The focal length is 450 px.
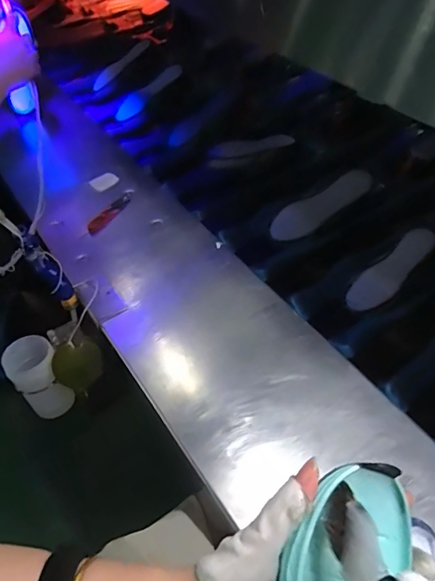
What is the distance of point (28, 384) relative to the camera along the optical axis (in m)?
0.649

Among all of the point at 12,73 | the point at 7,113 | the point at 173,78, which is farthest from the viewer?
the point at 173,78

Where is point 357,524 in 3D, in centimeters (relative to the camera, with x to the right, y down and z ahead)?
(7.5, 12.5, 24.3)

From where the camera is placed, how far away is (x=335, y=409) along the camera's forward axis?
1.764 ft

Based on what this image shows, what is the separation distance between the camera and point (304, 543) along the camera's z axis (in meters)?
0.261

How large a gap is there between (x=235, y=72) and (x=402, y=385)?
859mm

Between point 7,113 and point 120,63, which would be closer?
point 7,113

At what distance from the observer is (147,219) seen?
2.523 ft

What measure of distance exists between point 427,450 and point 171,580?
13.47 inches

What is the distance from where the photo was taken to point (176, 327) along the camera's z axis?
0.624 metres

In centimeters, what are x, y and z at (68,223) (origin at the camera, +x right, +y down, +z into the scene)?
(-25.7, -11.5, 78.2)

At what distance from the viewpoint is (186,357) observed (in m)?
0.593

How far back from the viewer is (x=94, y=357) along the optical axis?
64.4cm

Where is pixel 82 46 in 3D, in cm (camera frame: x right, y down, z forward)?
(-42.3, -76.3, 141.5)

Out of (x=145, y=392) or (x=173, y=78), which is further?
(x=173, y=78)

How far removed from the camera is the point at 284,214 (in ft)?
2.621

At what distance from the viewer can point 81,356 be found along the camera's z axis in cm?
63.9

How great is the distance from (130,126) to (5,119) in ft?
0.879

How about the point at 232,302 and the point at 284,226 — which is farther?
the point at 284,226

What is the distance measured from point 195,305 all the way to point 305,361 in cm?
17.5

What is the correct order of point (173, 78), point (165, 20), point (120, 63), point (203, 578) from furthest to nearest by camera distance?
1. point (165, 20)
2. point (120, 63)
3. point (173, 78)
4. point (203, 578)

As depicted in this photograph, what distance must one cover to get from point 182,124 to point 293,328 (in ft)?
1.996

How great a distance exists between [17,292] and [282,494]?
0.972 metres
